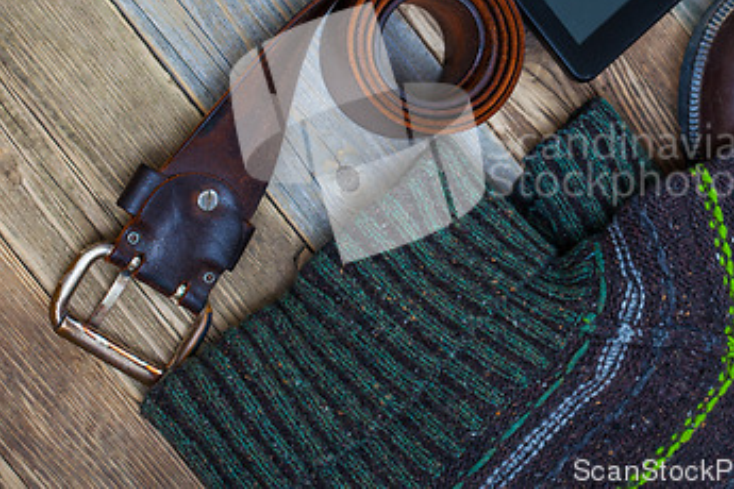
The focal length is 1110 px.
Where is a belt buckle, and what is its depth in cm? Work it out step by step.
Pixel: (103, 309)
Edges: (58, 285), (181, 362)
Span in the image = sqrt((181 - 58)^2 + (362 - 285)^2) = 145 px
Physical span: about 6.6 cm
Distance from the camera = focal length * physical span / span in the image = 1110 * 6.6 / 145 = 50.5 cm
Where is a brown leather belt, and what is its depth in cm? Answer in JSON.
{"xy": [222, 177], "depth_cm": 51.1}
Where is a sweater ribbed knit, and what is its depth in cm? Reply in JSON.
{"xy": [558, 343], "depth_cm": 50.0}
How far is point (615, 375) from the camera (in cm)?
50.4
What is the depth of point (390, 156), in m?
0.546
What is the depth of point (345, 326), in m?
0.508
